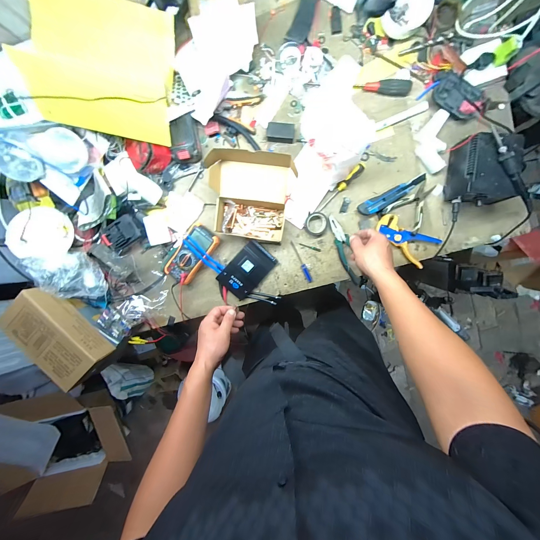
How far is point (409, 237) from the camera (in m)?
0.60
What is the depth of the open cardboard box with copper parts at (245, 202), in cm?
59.1
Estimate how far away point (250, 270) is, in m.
0.65
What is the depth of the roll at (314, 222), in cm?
63.4
